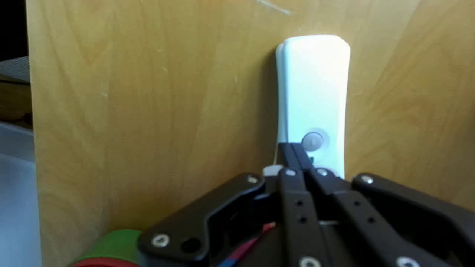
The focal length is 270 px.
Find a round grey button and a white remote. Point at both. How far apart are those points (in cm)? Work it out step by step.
Round grey button: at (312, 141), depth ≈ 18.9 cm
White remote: at (312, 55), depth ≈ 17.4 cm
Difference in the image plane ≈ 5.6 cm
Depth difference = 18.9 - 17.4 = 1.5 cm
Straight-line distance = √(difference in the image plane² + depth difference²) = √(5.6² + 1.5²) = 5.8 cm
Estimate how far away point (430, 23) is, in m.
0.18
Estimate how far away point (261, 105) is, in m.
0.22
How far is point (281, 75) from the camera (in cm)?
18.3
